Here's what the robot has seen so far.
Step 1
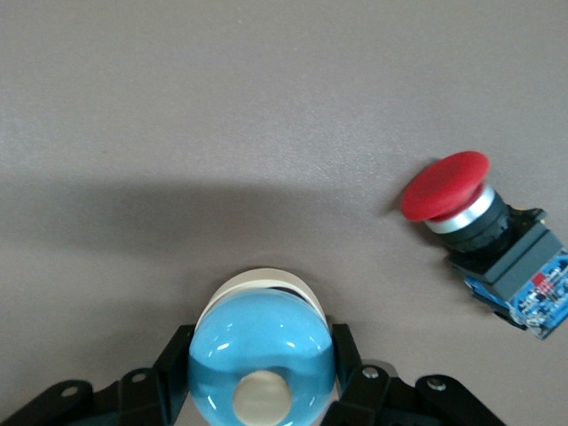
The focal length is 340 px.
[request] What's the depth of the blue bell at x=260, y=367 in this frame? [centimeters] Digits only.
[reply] 11.7
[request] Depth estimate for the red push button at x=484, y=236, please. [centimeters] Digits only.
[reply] 13.0
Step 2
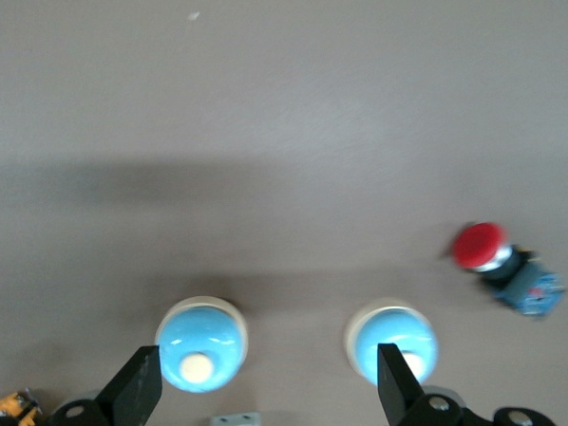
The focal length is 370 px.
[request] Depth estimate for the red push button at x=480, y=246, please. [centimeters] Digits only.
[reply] 25.0
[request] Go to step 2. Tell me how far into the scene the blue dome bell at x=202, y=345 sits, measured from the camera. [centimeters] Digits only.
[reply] 23.1
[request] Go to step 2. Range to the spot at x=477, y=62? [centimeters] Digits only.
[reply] 25.5
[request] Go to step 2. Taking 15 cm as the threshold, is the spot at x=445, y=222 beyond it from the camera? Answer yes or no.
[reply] yes
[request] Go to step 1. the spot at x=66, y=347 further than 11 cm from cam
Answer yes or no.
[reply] yes
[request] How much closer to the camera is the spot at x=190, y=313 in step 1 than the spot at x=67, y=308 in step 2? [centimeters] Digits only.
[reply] 10.4
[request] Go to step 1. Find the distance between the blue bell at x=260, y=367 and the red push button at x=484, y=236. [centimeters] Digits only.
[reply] 9.5
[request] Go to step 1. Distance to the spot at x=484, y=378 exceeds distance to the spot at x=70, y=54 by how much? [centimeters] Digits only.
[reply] 2.3
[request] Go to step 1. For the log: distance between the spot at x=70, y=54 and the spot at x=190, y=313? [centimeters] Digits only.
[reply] 12.3
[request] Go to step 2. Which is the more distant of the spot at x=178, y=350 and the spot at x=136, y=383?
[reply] spot at x=178, y=350
